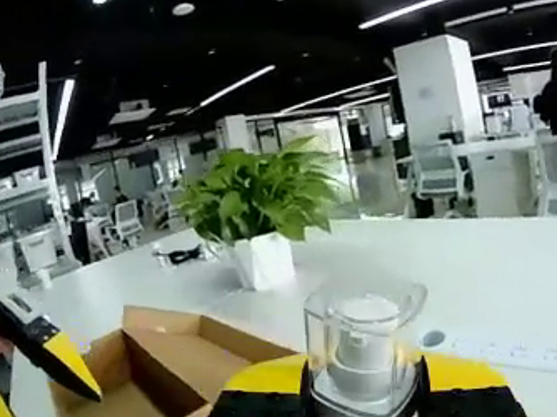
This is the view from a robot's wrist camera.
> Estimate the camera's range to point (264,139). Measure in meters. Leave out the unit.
5.999
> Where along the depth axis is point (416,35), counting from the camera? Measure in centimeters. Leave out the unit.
515.2
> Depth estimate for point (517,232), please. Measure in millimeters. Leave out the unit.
688
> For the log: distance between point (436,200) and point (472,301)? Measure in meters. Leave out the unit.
3.454
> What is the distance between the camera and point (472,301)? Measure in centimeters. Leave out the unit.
48.6
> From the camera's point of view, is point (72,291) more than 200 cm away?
no
